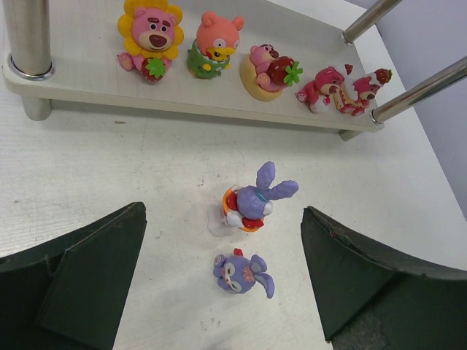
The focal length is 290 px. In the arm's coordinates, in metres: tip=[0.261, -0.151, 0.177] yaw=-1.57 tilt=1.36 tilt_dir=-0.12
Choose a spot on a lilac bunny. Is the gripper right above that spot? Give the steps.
Lilac bunny: at (253, 200)
Going straight down, the gripper lands at: (144, 257)
Gap right in the image ≈ 0.077 m
Gap up in the image ≈ 0.051 m
Image right, in the arm's axes = (cos(yaw), sin(yaw)) = (cos(-1.57), sin(-1.57)) = (0.001, -1.000)
Image up, in the arm's axes = (-sin(yaw), cos(yaw)) = (1.000, 0.001)
Move = gap right × image right + gap up × image up = 0.077 × (0.001, -1.000) + 0.051 × (1.000, 0.001) = (0.051, -0.077) m
New position = tip + move = (0.261, -0.151) + (0.051, -0.077) = (0.312, -0.228) m
Length of the move = √(0.051² + (-0.077)²) = 0.092 m
Lined up (within 0.02 m)? 0.092 ≥ 0.02, so no
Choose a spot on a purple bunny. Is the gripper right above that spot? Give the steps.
Purple bunny: at (237, 273)
Going straight down, the gripper lands at: (144, 257)
Gap right in the image ≈ 0.077 m
Gap up in the image ≈ -0.013 m
Image right, in the arm's axes = (cos(yaw), sin(yaw)) = (cos(-1.57), sin(-1.57)) = (0.001, -1.000)
Image up, in the arm's axes = (-sin(yaw), cos(yaw)) = (1.000, 0.001)
Move = gap right × image right + gap up × image up = 0.077 × (0.001, -1.000) + (-0.013) × (1.000, 0.001) = (-0.013, -0.077) m
New position = tip + move = (0.261, -0.151) + (-0.013, -0.077) = (0.248, -0.228) m
Length of the move = √((-0.013)² + (-0.077)²) = 0.078 m
Lined up (within 0.02 m)? 0.078 ≥ 0.02, so no
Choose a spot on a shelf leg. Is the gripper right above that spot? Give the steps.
Shelf leg: at (26, 16)
Going straight down, the gripper lands at: (144, 257)
Gap right in the image ≈ -0.121 m
Gap up in the image ≈ 0.114 m
Image right, in the arm's axes = (cos(yaw), sin(yaw)) = (cos(-1.57), sin(-1.57)) = (0.001, -1.000)
Image up, in the arm's axes = (-sin(yaw), cos(yaw)) = (1.000, 0.001)
Move = gap right × image right + gap up × image up = -0.121 × (0.001, -1.000) + 0.114 × (1.000, 0.001) = (0.114, 0.121) m
New position = tip + move = (0.261, -0.151) + (0.114, 0.121) = (0.375, -0.030) m
Length of the move = √(0.114² + 0.121²) = 0.166 m
Lined up (within 0.02 m)? 0.166 ≥ 0.02, so no
